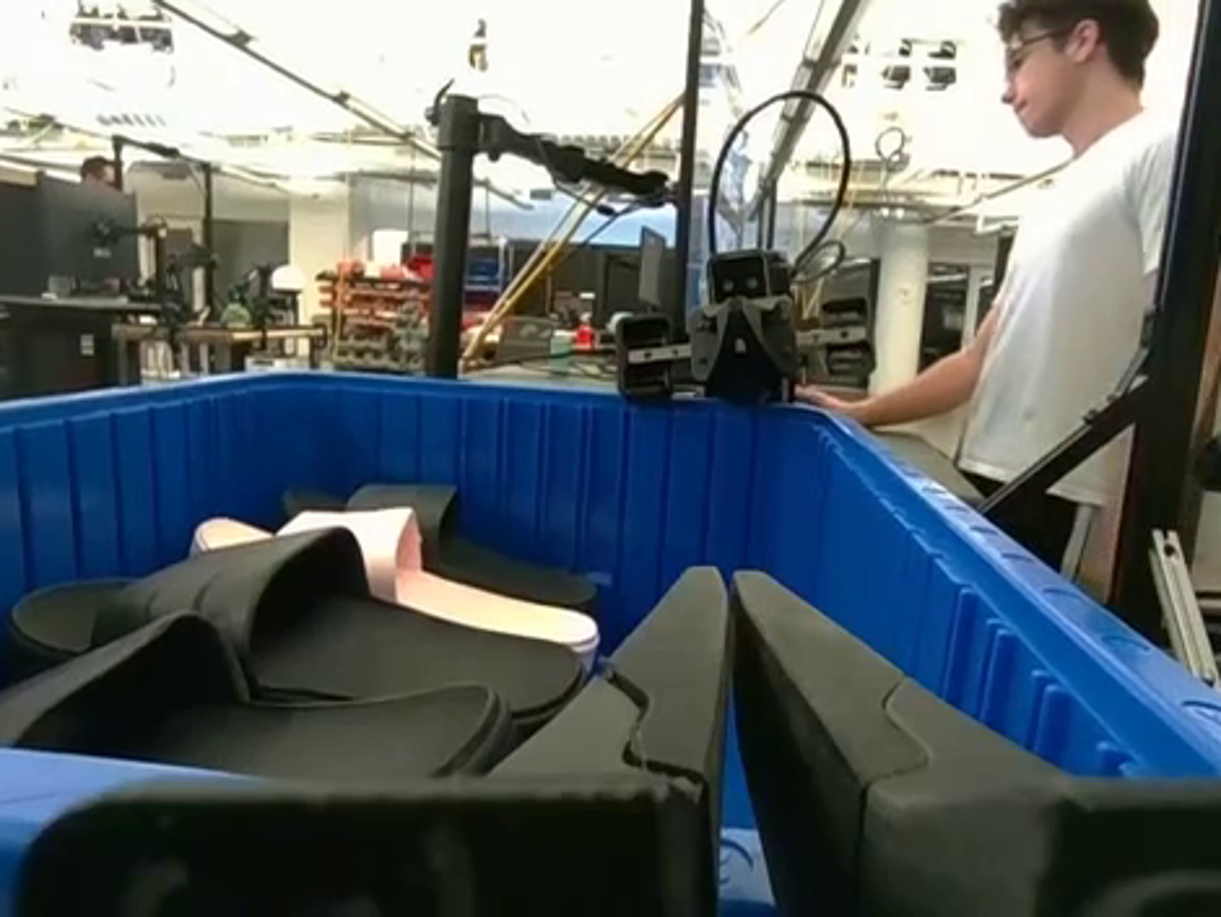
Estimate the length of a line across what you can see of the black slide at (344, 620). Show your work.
True size ≈ 26.1 cm
Edges: (47, 589), (561, 644)
Size in pixels = sqrt((561 - 47)^2 + (644 - 589)^2) = 517 px
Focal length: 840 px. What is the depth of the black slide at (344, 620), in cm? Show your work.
Distance = focal length * true size / size in pixels = 840 * 26.1 / 517 = 42.4 cm
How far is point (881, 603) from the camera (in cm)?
31.9
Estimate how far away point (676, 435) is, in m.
0.629
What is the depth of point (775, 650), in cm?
8.1
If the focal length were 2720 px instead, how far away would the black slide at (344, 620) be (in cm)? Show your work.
Distance = focal length * true size / size in pixels = 2720 * 26.1 / 517 = 137.3 cm
